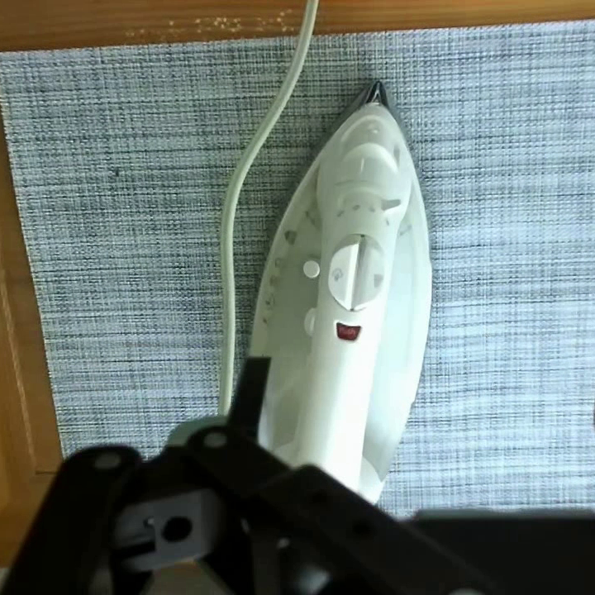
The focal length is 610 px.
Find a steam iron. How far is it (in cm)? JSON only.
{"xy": [343, 318], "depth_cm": 28.1}
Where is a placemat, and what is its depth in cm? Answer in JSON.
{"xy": [551, 239], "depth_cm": 39.8}
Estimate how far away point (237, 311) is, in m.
0.416
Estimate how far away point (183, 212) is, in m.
0.402
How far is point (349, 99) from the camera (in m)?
0.380
